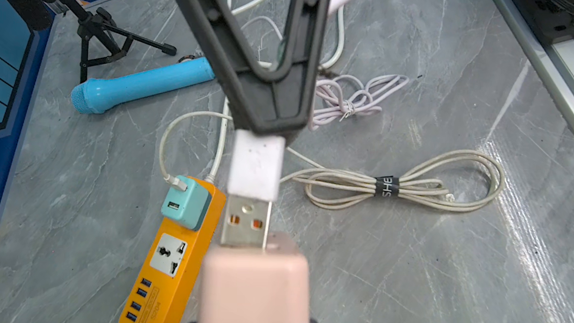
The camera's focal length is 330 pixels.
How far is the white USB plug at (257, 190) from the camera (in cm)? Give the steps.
Real size ≈ 1.3 cm
Opposite edges: (227, 186), (277, 194)
Apparent size = sqrt((277 - 227)^2 + (194 - 186)^2) = 51 px
Depth = focal length * real size / apparent size = 330 * 1.3 / 51 = 8.4 cm
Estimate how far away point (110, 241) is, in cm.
40.7
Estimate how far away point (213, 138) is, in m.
0.426
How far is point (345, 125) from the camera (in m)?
0.382
